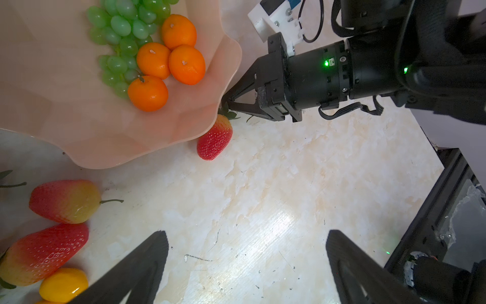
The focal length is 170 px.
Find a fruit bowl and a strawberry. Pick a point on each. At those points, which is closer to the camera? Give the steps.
Fruit bowl: pixel (105, 147), depth ≈ 15.9 cm
Strawberry: pixel (215, 138), depth ≈ 21.5 cm
Compare the depths: 15.9 < 21.5
Answer: fruit bowl
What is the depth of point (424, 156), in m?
0.379
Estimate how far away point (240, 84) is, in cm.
22.0
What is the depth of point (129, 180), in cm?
20.4
